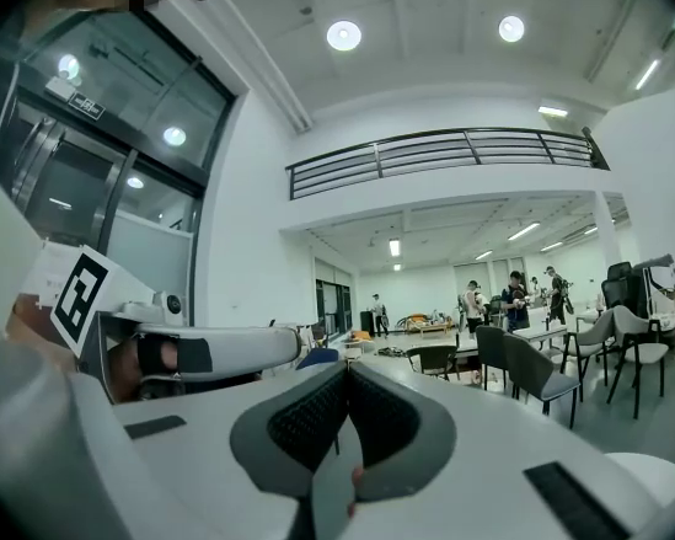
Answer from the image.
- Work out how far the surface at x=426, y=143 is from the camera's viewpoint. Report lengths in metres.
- 2.62 meters.
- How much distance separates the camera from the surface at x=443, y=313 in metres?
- 5.87 meters.
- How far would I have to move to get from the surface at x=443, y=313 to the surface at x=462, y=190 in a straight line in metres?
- 4.95 meters.
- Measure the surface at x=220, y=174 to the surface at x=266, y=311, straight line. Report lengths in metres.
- 1.91 meters.
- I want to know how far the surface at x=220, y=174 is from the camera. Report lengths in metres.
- 1.95 meters.
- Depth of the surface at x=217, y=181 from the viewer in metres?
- 1.95 meters.
